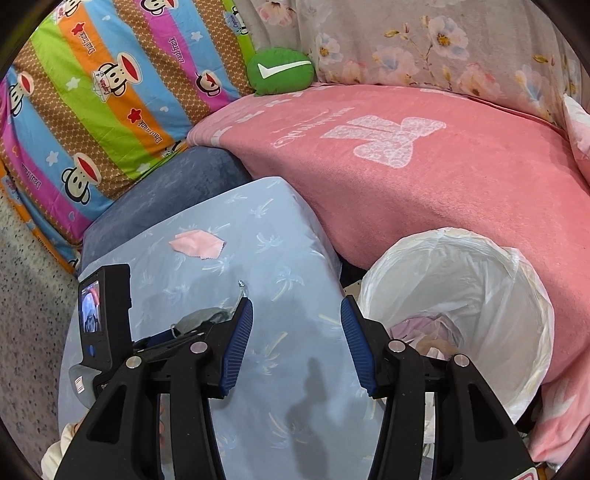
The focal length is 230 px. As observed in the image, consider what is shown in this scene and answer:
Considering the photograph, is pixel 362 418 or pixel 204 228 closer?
pixel 362 418

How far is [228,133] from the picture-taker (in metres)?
0.687

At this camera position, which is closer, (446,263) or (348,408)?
(348,408)

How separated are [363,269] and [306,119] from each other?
437mm

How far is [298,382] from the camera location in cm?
20.3

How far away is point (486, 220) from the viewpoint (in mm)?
221

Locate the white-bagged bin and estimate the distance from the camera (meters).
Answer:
(457, 259), 0.265 meters

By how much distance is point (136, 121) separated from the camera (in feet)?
2.255

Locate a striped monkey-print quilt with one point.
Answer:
[111,92]

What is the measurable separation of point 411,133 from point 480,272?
311mm

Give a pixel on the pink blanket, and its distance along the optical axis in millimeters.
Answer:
(406,177), 307 millimeters

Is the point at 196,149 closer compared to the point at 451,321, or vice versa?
the point at 451,321

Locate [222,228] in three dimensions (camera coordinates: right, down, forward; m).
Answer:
(-0.135, -0.038, 0.404)

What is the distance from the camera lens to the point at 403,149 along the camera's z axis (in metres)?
0.358

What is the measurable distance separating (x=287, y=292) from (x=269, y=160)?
0.373 metres

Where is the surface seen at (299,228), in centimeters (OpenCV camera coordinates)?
(0.4, -3.1, 35.4)

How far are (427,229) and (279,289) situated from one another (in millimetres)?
231

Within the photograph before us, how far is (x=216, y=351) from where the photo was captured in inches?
3.04

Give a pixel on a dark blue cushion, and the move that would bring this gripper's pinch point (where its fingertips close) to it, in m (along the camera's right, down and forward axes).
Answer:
[177,185], offset (-0.406, -0.252, 0.552)

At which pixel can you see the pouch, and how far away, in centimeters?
(207,316), 26.5 centimeters

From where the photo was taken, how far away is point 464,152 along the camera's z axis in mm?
317

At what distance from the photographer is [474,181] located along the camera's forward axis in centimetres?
26.7

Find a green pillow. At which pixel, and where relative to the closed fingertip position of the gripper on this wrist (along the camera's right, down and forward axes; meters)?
(280, 72), offset (-0.081, -0.927, 0.776)
